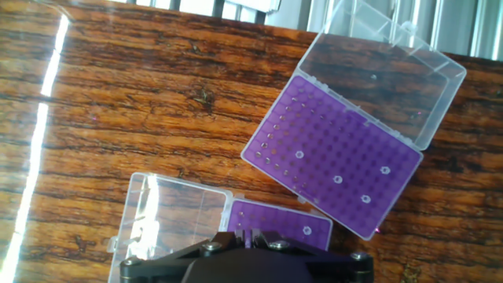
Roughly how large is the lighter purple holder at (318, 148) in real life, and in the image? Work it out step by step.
Physical size ≈ 12.2 cm
Edge pixels: (267, 114), (396, 198)
Size in the image = √((396 − 267)² + (198 − 114)²) = 154 px
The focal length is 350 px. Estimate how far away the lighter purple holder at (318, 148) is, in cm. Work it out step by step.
Distance = focal length × physical size / size in the image = 350 × 12.2 / 154 = 27.7 cm
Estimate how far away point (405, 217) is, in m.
0.33
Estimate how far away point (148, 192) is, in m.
0.32
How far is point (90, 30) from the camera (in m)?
0.32
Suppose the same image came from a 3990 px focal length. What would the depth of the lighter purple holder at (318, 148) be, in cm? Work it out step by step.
Distance = focal length × physical size / size in the image = 3990 × 12.2 / 154 = 316.1 cm
